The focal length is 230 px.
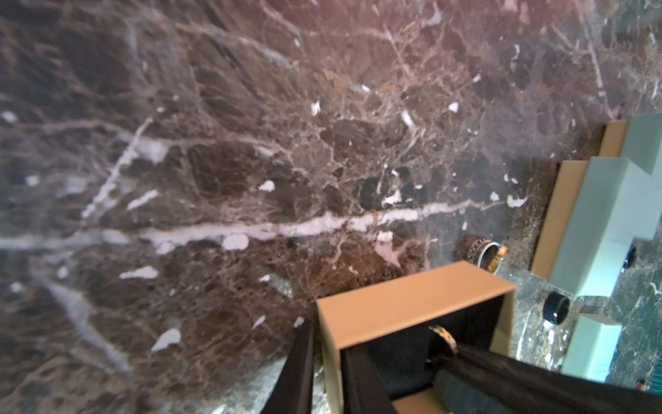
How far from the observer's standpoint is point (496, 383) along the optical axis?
80 mm

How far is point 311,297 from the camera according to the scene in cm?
9.6

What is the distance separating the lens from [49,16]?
55 mm

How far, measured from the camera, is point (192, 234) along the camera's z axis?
74mm

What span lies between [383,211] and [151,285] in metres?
0.088

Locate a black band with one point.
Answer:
(555,307)

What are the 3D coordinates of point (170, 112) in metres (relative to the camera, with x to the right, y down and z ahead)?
(-0.045, -0.024, 0.067)

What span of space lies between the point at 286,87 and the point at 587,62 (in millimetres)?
209

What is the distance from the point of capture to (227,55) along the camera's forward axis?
7.1cm

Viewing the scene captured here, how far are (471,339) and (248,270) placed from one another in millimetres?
103

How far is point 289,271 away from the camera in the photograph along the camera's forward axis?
0.090 m

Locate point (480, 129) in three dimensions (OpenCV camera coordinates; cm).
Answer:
(8.1, -3.5, 12.2)

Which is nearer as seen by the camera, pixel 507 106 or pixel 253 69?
pixel 253 69

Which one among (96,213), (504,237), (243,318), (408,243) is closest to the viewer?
(96,213)

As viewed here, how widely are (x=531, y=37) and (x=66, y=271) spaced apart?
219 mm

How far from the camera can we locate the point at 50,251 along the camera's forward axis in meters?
0.061

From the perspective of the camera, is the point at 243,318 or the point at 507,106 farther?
the point at 507,106

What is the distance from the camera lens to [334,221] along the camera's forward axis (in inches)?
3.73
